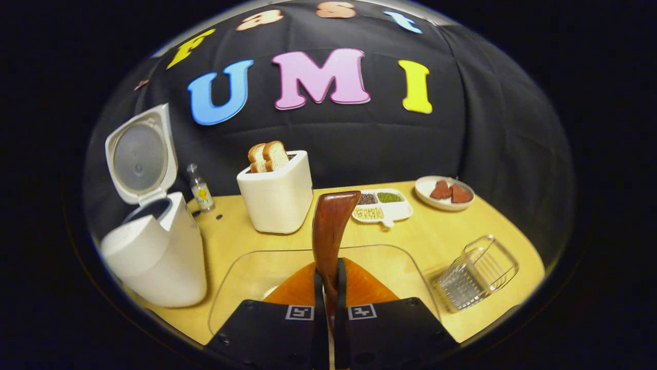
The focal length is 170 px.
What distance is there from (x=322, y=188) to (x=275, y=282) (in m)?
0.497

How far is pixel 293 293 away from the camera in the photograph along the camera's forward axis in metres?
0.084

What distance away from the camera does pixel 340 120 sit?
567 mm

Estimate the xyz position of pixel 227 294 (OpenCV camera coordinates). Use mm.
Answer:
(-174, 205, 184)

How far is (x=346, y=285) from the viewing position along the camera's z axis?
92 millimetres

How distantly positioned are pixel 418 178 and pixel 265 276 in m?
0.748

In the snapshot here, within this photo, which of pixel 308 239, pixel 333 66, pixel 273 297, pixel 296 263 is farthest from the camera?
pixel 333 66

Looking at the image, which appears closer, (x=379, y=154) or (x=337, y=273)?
(x=337, y=273)

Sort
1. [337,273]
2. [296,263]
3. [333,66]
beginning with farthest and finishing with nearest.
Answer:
[333,66], [296,263], [337,273]

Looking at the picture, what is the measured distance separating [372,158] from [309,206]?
1.192ft

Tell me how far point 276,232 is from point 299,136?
0.407 m

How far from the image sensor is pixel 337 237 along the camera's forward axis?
10.1 cm

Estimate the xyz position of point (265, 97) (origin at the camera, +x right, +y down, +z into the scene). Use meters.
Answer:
(-0.241, -0.394, 0.498)

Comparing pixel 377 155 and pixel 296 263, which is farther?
pixel 377 155

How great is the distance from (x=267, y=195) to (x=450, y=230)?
40.3 centimetres

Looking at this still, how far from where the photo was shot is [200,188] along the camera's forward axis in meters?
0.422

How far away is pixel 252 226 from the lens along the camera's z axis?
1.253 feet

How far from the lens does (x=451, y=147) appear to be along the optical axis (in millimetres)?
644

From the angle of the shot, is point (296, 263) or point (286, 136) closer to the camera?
point (296, 263)

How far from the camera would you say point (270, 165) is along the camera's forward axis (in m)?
0.314

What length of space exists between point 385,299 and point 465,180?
37.27 inches

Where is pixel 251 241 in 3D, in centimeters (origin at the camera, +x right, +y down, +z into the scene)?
(-17.5, 13.7, 32.8)

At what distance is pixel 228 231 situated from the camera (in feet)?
1.189
